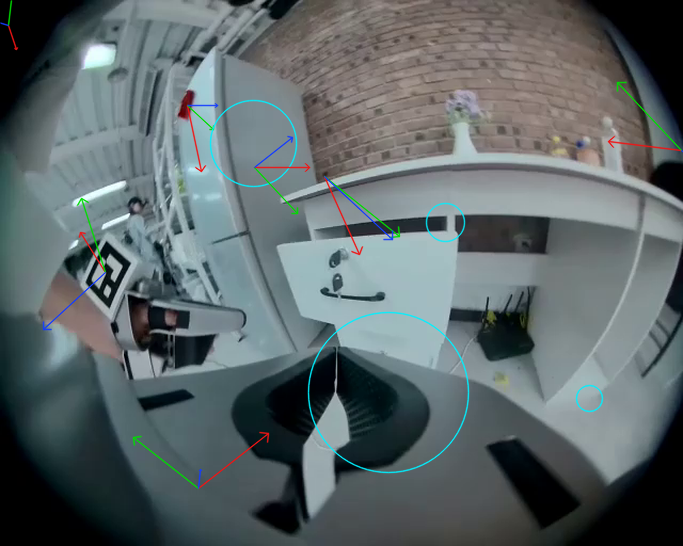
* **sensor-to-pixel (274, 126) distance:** 56 cm
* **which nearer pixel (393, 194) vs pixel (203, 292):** pixel (393, 194)
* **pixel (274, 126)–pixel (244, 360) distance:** 128 cm
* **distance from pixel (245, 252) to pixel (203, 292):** 87 cm
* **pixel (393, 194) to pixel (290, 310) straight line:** 64 cm
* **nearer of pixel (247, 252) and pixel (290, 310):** pixel (247, 252)
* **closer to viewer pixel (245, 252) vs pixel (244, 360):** pixel (245, 252)
